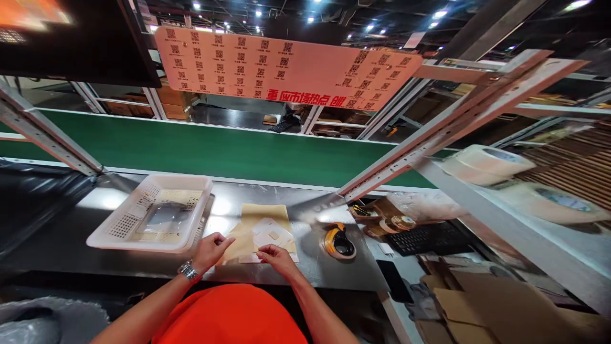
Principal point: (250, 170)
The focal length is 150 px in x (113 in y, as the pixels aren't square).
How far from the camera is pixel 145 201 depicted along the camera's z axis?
714 millimetres

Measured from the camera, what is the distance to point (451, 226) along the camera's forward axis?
3.171 feet

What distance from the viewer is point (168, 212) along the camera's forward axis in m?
0.71

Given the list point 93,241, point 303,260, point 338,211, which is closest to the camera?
point 93,241

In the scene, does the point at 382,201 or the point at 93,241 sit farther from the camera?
the point at 382,201

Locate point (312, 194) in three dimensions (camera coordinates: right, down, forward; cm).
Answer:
(39.5, 20.0, 95.4)

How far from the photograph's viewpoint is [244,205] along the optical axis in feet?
2.56

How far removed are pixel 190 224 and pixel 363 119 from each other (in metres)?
2.02

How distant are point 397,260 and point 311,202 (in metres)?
0.52

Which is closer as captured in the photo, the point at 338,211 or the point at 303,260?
the point at 303,260

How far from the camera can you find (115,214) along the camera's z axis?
58.6 cm

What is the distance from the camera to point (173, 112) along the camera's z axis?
5.386 ft

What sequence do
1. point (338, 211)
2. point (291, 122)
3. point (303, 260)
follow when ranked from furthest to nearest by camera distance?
1. point (291, 122)
2. point (338, 211)
3. point (303, 260)

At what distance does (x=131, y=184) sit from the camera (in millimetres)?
1012

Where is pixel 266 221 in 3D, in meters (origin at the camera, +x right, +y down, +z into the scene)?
(0.079, 0.322, 0.717)

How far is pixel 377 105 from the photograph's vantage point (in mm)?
435

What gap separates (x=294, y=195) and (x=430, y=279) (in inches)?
29.60

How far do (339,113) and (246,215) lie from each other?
1793 millimetres

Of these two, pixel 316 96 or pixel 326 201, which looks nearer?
pixel 316 96

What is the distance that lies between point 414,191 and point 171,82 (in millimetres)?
1336

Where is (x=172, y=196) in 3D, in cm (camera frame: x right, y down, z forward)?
(-40.2, 17.9, 77.3)

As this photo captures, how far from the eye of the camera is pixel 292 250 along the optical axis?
2.158 ft

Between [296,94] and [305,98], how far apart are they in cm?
3.2
